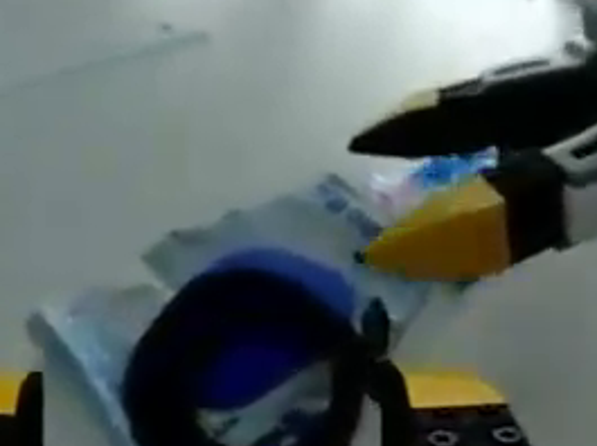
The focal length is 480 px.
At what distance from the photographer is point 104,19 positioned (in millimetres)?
444

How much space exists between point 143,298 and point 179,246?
38 mm

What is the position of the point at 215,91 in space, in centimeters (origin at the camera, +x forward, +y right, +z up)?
(39.3, -6.9, 11.2)

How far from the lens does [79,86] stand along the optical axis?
0.356 metres

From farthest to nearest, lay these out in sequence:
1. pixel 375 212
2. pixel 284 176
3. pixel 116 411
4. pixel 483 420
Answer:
pixel 284 176 > pixel 375 212 > pixel 116 411 > pixel 483 420

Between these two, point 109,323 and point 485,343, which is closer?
point 109,323

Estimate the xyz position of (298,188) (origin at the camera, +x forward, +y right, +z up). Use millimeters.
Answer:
(336, 0, 24)

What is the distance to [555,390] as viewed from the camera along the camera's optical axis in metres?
0.269

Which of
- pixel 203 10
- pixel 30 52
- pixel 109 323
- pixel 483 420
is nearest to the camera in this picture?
pixel 483 420

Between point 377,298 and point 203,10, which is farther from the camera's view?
point 203,10

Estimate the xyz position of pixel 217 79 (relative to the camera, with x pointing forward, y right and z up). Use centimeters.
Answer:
(40.6, -7.0, 12.6)

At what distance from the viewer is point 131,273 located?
0.240 meters

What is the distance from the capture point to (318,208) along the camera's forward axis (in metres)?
0.305

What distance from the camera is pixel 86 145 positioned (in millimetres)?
312

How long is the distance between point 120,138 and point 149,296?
14.3 centimetres

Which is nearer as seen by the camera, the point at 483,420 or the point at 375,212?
the point at 483,420

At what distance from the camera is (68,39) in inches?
15.78

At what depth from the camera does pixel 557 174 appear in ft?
0.434

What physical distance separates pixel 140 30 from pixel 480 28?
53.7 centimetres

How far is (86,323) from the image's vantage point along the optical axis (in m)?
0.206

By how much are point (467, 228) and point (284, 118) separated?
273 millimetres

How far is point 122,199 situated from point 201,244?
67 millimetres

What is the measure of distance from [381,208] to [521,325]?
0.132 m
